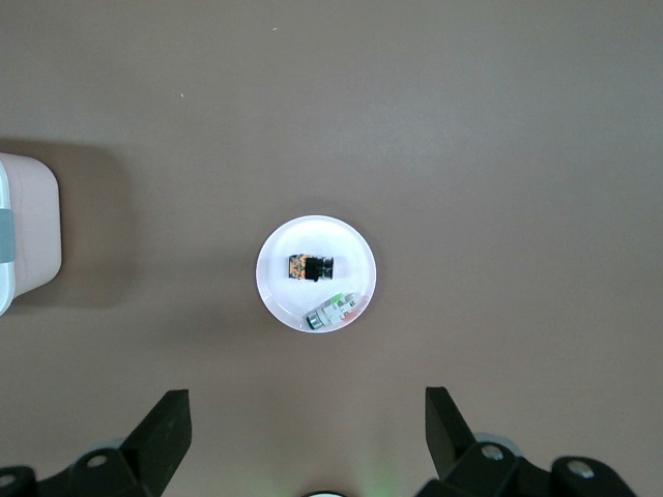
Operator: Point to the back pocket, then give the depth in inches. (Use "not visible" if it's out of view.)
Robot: not visible
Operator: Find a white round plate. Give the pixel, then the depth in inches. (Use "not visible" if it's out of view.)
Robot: (287, 295), 25.1 inches
